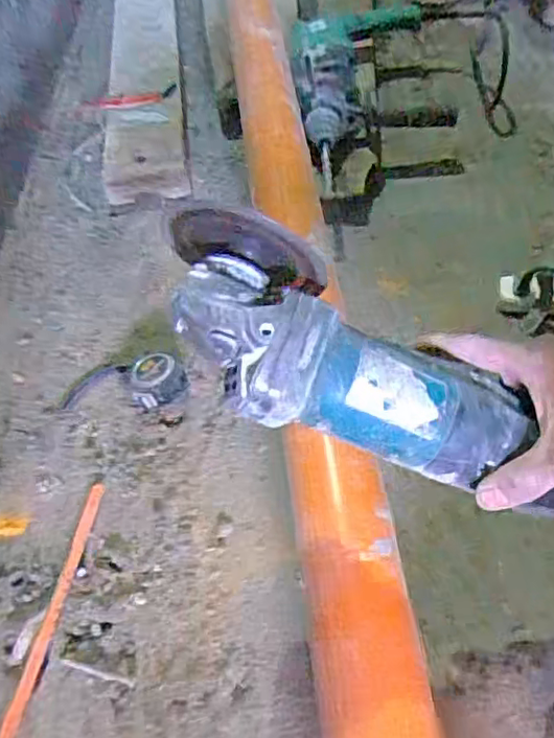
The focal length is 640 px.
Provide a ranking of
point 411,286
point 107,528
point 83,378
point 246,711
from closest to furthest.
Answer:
point 246,711, point 107,528, point 83,378, point 411,286

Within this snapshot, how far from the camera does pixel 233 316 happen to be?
333 millimetres

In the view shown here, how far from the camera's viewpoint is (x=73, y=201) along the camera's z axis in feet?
3.246

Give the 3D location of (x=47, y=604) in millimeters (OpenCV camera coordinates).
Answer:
(-213, 219, 594)

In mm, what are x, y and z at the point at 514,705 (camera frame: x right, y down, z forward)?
(187, 264, 490)

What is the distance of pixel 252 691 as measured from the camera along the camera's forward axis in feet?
1.696

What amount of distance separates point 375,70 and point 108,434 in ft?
2.474

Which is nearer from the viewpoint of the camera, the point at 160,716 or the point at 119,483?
the point at 160,716

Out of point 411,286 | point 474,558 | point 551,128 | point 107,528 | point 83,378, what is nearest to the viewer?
point 474,558

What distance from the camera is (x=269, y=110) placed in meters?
1.005

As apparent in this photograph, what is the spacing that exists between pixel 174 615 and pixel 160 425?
20.5cm

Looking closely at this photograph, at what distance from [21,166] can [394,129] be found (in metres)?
0.555

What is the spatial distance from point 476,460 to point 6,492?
19.85 inches

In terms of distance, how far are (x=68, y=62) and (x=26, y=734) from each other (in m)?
1.117

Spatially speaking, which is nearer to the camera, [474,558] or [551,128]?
[474,558]

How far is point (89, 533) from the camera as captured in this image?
0.628m

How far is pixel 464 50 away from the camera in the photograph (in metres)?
1.155

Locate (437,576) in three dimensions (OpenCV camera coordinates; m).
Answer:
(0.143, 0.185, 0.561)

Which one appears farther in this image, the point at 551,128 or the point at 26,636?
the point at 551,128

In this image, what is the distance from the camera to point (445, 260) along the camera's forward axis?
83.7cm

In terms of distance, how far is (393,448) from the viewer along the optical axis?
363 millimetres

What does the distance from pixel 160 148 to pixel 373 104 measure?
321 millimetres

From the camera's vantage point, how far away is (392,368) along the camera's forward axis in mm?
351
